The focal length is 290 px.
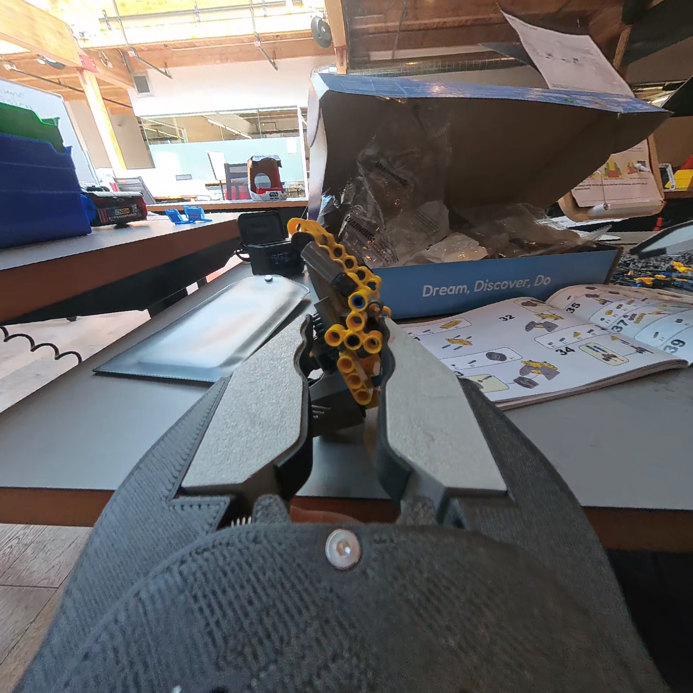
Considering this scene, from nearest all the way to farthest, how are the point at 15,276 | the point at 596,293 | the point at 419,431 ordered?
the point at 419,431 → the point at 15,276 → the point at 596,293

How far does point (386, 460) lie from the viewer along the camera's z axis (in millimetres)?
72

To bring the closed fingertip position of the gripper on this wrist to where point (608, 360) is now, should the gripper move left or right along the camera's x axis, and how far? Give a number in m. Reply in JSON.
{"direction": "right", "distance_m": 0.187}

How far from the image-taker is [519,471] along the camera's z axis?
0.066m

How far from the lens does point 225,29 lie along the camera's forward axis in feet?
14.291

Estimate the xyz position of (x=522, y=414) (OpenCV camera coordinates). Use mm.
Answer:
(106, 41, 175)

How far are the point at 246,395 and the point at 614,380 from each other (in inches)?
9.29

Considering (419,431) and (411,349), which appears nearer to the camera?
(419,431)

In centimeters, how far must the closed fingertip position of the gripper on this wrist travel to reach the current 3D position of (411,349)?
5.4

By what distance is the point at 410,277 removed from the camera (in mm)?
272

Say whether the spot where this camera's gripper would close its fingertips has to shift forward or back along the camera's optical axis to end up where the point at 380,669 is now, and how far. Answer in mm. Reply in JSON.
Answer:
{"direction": "back", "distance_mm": 114}

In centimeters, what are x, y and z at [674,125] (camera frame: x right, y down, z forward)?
(168.0, -113.2, 149.1)

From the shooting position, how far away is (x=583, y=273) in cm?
31.9

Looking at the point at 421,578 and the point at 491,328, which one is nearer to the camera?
the point at 421,578

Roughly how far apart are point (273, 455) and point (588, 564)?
6.4 cm

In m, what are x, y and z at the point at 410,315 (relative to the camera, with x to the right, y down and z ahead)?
(0.064, -0.031, 0.294)

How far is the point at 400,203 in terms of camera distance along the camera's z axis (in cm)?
27.8

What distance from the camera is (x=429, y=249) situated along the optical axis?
0.310 metres

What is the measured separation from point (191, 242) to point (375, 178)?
0.289m

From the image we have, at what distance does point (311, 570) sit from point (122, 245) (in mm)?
360

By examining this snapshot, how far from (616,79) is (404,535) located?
1027 mm

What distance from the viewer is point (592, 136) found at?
319 mm

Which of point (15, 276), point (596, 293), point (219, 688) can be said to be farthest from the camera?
point (596, 293)

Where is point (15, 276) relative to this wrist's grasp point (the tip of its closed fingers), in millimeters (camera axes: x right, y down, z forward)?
(-233, -34, 53)

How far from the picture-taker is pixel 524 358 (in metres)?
0.219

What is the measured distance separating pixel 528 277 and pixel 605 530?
0.246m
